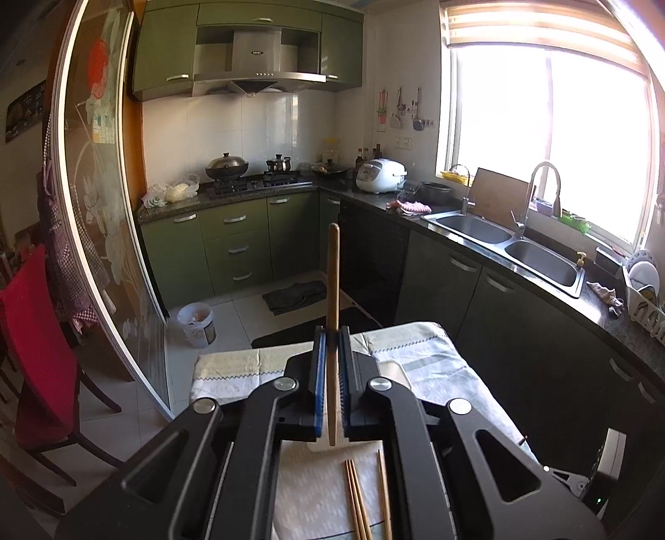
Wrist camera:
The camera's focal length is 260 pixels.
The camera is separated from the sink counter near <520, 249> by 0.966 m.
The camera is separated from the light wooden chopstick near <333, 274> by 0.138 m.
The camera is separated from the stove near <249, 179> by 1.846 m.
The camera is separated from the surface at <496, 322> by 0.831 m.
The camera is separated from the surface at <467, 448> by 0.046 m.
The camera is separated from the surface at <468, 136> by 1.323 m.
